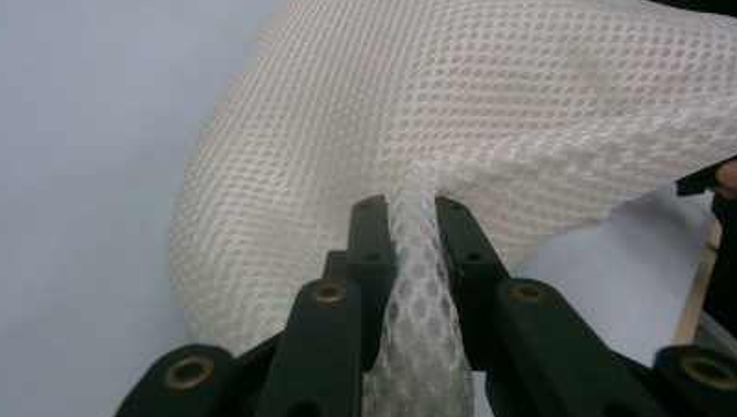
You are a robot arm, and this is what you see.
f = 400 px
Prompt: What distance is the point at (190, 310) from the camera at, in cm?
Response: Maybe 13.0cm.

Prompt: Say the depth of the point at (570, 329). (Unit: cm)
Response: That's 6.2cm.

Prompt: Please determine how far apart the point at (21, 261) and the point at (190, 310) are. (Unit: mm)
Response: Estimated: 76mm.

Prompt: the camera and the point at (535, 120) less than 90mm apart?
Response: No

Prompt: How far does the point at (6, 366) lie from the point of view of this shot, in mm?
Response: The camera is 131mm from the point at (6, 366).

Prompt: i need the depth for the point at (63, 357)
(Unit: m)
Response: About 0.138m.

